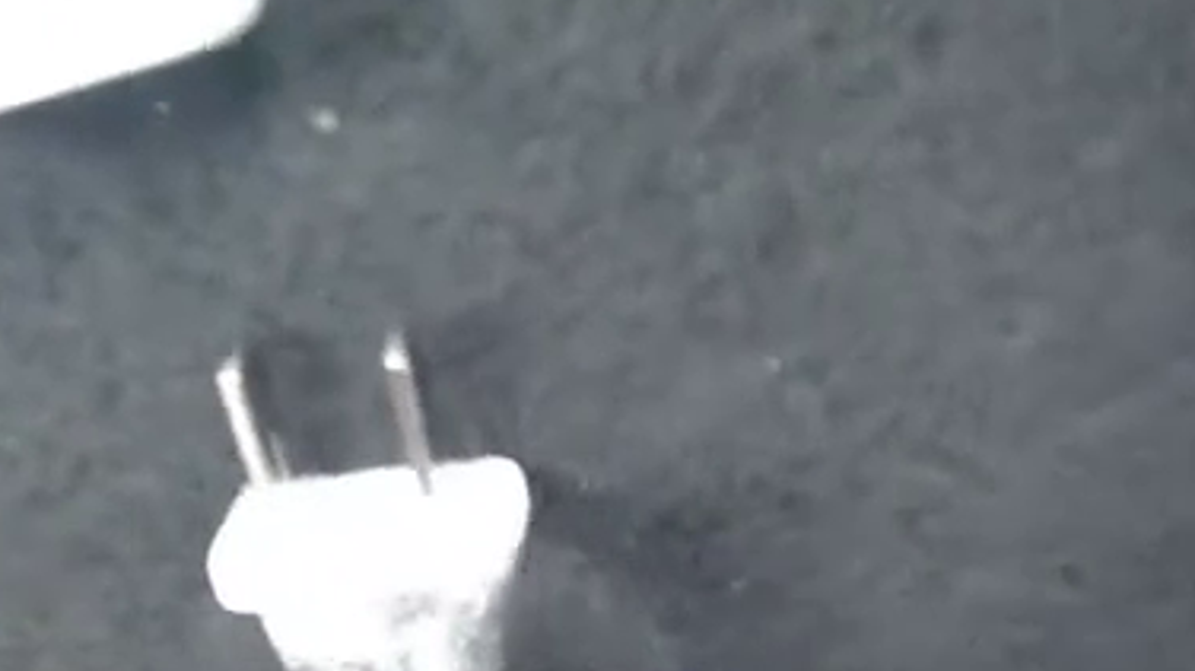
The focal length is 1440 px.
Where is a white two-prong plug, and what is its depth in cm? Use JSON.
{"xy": [379, 567], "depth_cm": 11.3}
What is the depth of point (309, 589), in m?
0.11
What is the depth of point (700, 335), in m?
0.11
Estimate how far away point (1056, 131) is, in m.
0.10
